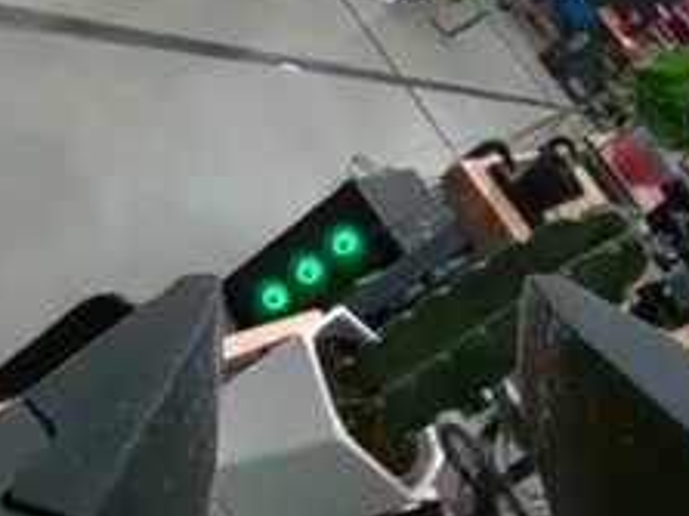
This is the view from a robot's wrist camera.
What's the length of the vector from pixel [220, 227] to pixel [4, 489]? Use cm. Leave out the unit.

283

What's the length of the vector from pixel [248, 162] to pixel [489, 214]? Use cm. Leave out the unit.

151

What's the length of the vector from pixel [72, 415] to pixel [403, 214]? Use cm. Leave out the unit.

243

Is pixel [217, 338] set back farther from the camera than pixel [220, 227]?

nope

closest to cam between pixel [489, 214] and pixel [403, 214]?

pixel [489, 214]

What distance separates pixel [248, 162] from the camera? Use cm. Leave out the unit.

326

